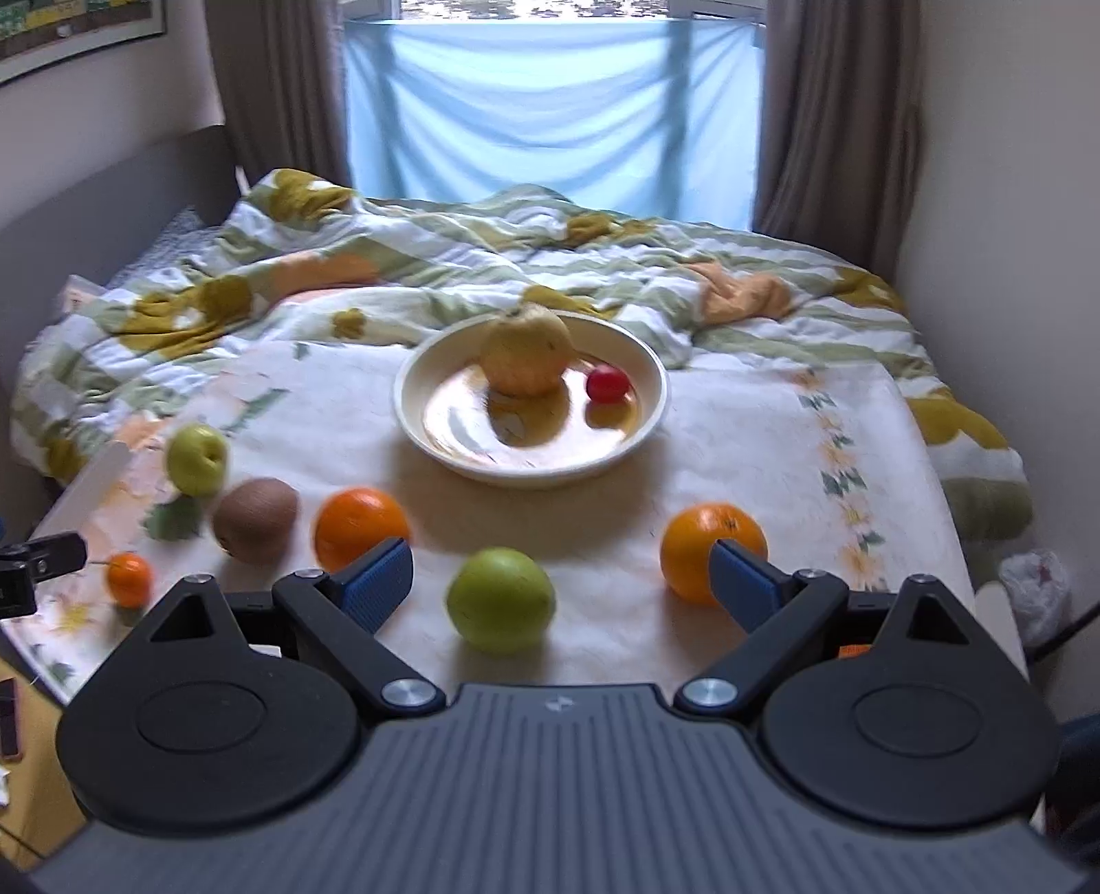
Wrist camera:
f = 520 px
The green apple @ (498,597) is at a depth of 22.1 centimeters.
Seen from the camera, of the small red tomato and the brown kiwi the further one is the small red tomato.
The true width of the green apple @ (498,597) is 4.8 centimeters.
